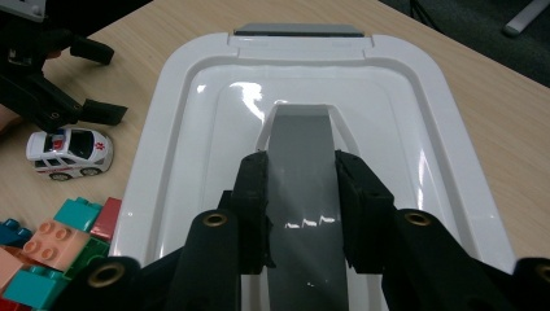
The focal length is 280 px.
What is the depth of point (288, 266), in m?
0.085
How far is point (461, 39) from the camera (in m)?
1.239
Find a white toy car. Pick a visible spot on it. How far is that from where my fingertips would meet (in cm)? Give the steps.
Where the fingertips would meet: at (296, 177), depth ≈ 11.2 cm
White toy car: at (70, 153), depth ≈ 25.1 cm
Forward = object depth - fingertip depth = 25.1 - 11.2 = 13.9 cm
Right of the fingertips ≈ -19.2 cm
Down from the fingertips ≈ -1.1 cm
Straight-line distance = sqrt(forward^2 + right^2 + down^2) = sqrt(13.9^2 + (-19.2)^2 + (-1.1)^2) = 23.7 cm
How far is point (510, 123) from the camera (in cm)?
30.5
